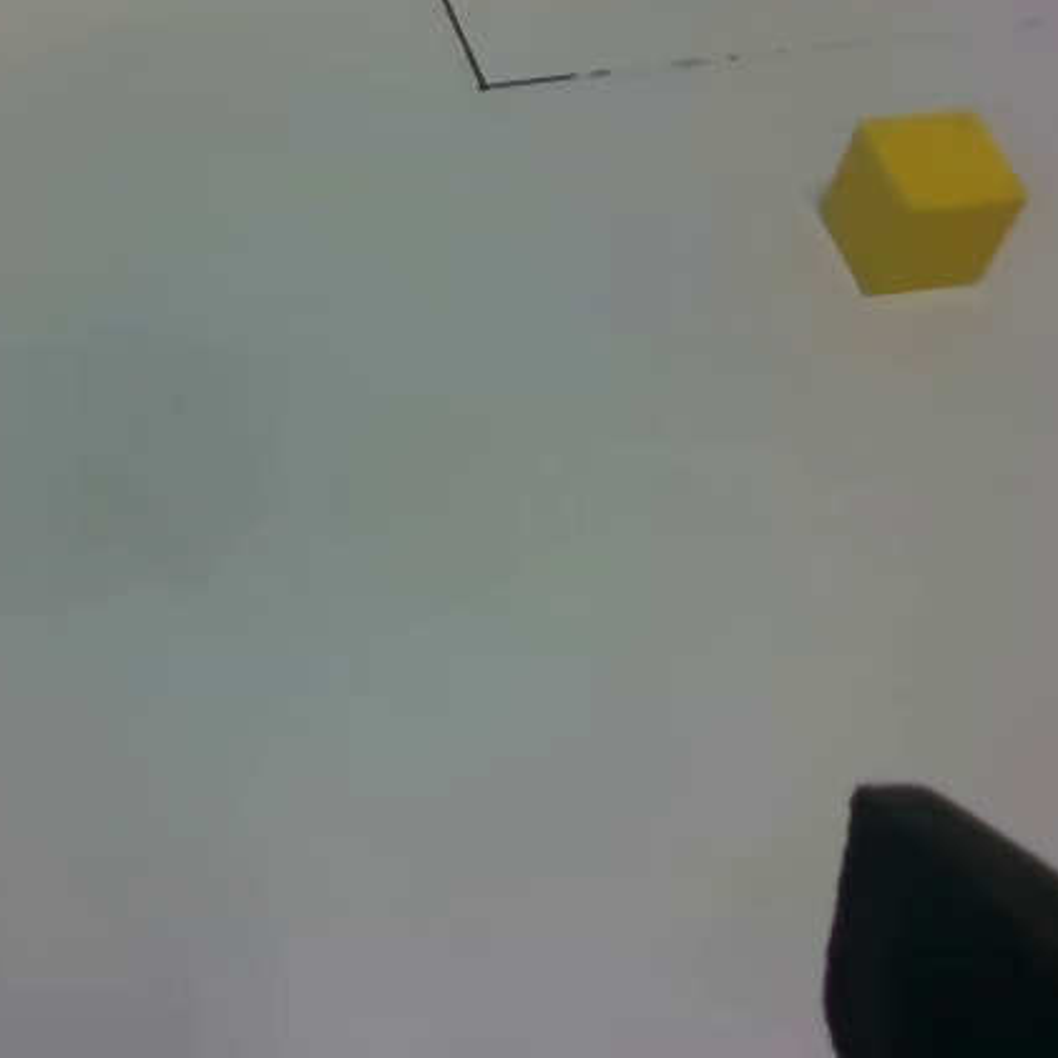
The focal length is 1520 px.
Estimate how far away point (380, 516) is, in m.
0.431
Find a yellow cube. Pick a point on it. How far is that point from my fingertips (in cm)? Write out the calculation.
Where the fingertips would meet: at (344, 836), depth ≈ 12.4 cm
Yellow cube: at (923, 202), depth ≈ 45.9 cm
Ahead = object depth - fingertip depth = 45.9 - 12.4 = 33.5 cm
Right of the fingertips ≈ 18.2 cm
Down from the fingertips ≈ -10.9 cm
Total distance = sqrt(ahead^2 + right^2 + down^2) = sqrt(33.5^2 + 18.2^2 + (-10.9)^2) = 39.7 cm
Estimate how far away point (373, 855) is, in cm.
37.3
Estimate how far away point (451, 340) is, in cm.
47.1
